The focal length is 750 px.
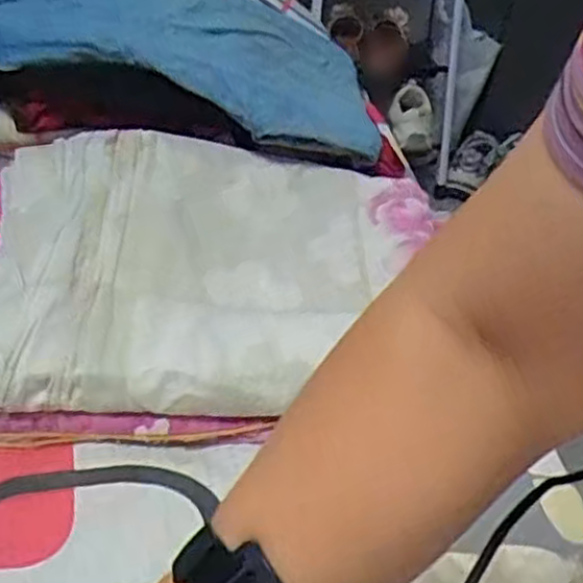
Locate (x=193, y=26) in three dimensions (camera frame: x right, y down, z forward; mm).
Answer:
(-103, -279, 779)

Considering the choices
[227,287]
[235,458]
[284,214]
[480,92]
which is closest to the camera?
[235,458]

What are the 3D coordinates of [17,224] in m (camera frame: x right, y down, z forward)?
(-0.237, -0.058, 0.638)

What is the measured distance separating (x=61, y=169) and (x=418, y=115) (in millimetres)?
1391

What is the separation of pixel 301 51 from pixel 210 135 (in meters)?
0.226

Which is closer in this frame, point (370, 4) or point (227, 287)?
point (227, 287)

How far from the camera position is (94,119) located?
72.3 cm

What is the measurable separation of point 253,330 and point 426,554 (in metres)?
0.319

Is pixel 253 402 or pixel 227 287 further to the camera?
pixel 227 287

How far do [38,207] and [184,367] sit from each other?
214 mm

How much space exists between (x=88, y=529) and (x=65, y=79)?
0.423m

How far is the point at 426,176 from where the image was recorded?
204.2cm

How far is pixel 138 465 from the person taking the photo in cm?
55.1

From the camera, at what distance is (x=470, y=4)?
6.687ft

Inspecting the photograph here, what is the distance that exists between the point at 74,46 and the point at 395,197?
0.338 meters

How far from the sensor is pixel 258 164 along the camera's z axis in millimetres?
723

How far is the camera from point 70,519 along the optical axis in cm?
50.4

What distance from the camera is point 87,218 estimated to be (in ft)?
2.039

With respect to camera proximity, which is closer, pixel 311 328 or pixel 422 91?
pixel 311 328

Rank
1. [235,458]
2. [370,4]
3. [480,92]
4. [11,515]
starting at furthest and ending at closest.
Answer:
1. [480,92]
2. [370,4]
3. [235,458]
4. [11,515]

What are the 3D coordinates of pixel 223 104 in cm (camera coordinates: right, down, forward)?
(-6.5, -18.0, 71.6)

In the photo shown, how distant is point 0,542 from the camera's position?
0.492 m

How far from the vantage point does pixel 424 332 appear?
11.26 inches
